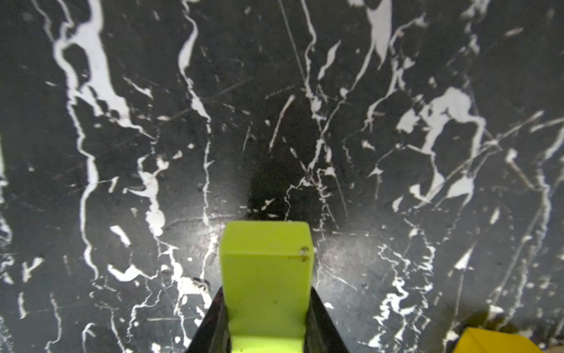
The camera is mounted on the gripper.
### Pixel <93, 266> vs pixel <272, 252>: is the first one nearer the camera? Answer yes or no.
No.

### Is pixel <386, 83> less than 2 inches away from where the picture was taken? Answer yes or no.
No.

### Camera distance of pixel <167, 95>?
Roughly 3.1 inches.

